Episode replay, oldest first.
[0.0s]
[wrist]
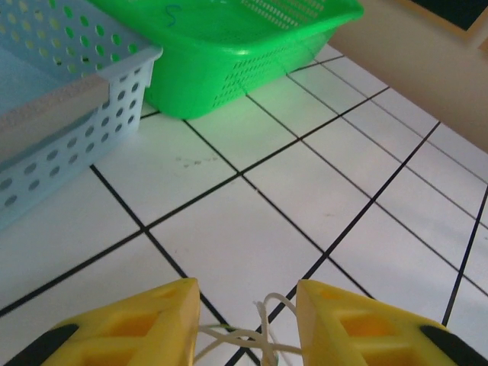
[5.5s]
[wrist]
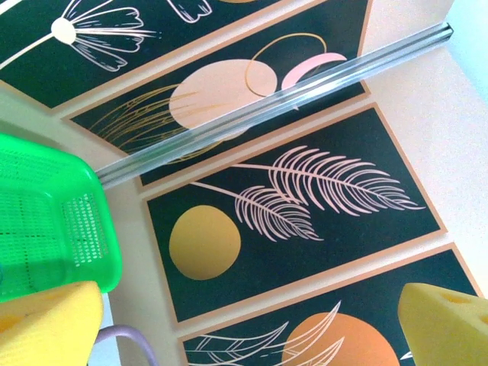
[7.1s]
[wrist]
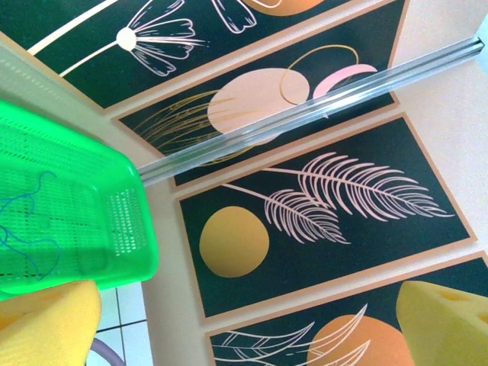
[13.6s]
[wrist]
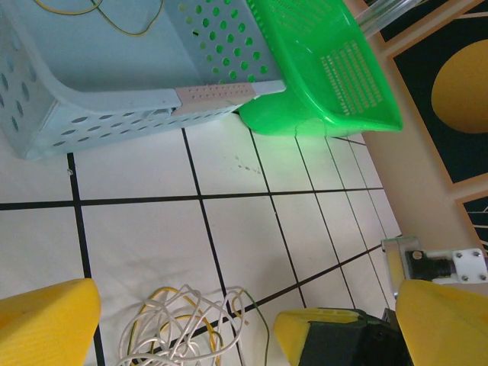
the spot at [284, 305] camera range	11.2 inches
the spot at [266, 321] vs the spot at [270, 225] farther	The spot at [270, 225]
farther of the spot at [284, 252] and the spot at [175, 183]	The spot at [284, 252]
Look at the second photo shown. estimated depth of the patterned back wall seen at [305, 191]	27.6 inches
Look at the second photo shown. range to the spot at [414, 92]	27.4 inches
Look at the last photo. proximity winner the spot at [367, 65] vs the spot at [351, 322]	The spot at [351, 322]
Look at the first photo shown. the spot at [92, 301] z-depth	6.7 inches
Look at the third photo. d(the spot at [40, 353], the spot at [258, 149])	29.8 inches
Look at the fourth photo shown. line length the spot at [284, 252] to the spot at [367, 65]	16.4 inches
